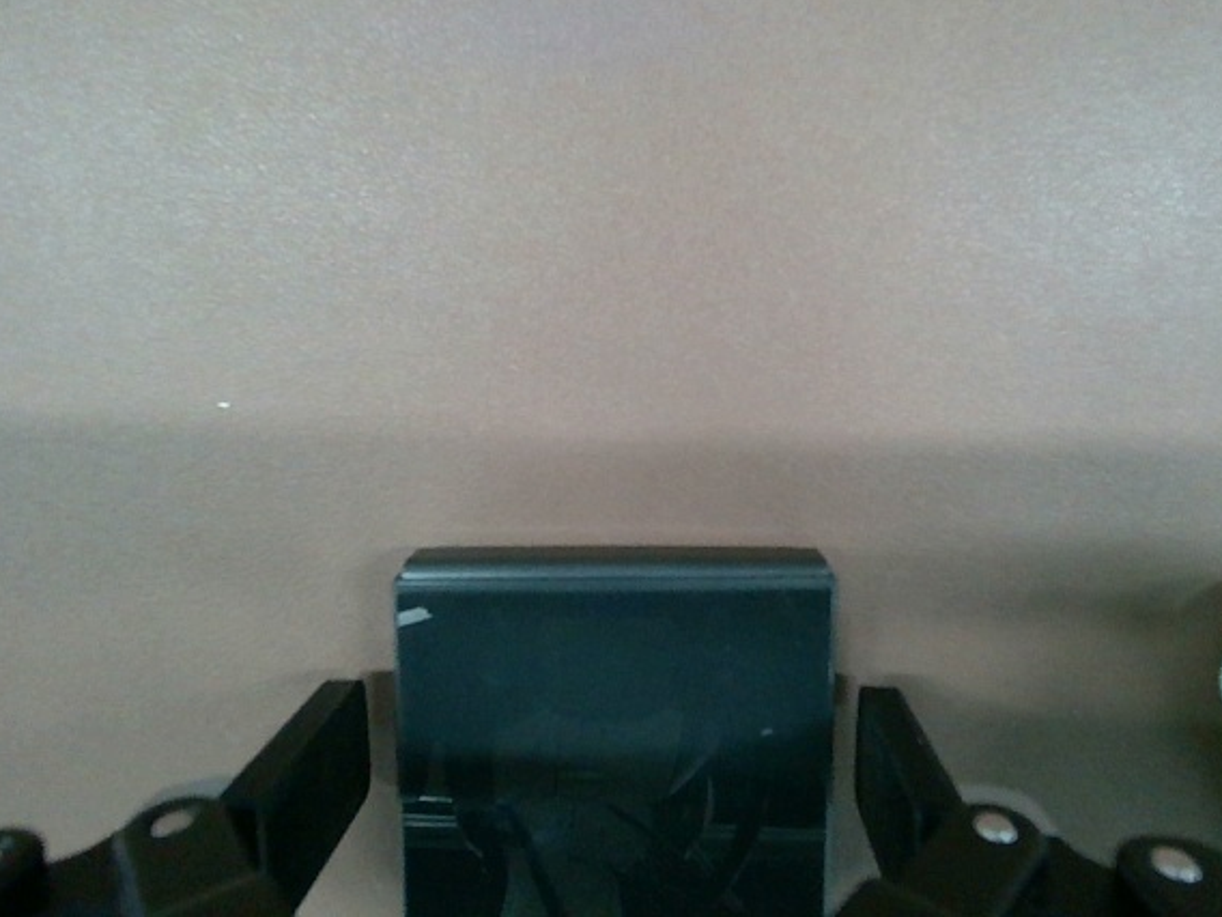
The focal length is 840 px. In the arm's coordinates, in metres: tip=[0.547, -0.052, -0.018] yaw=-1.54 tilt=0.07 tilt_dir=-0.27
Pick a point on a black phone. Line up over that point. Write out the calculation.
Black phone: pixel (609, 681)
Spot straight below the gripper: (619, 706)
Gap right in the image ≈ -0.001 m
Gap up in the image ≈ 0.015 m
Image right, in the arm's axes = (cos(yaw), sin(yaw)) = (cos(-1.54), sin(-1.54)) = (0.031, -1.000)
Image up, in the arm's axes = (-sin(yaw), cos(yaw)) = (1.000, 0.031)
Move = gap right × image right + gap up × image up = -0.001 × (0.031, -1.000) + 0.015 × (1.000, 0.031) = (0.015, 0.001) m
Goal = tip + move = (0.547, -0.052) + (0.015, 0.001) = (0.562, -0.051) m
Distance to move = √(0.015² + 0.001²) = 0.015 m
Lined up to begin with (within 0.02 m)? 0.015 < 0.02, so yes
